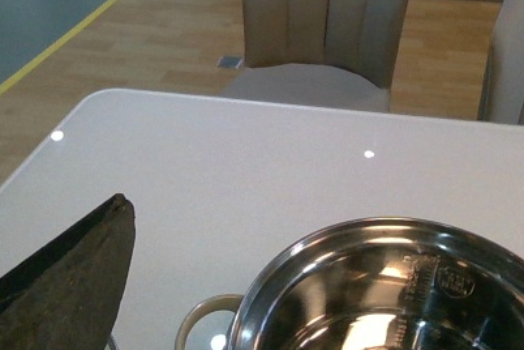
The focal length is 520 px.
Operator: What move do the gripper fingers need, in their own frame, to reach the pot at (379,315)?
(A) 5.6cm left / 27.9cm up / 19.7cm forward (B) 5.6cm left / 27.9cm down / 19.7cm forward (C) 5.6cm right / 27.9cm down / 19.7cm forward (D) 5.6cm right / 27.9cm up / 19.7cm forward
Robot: (C)
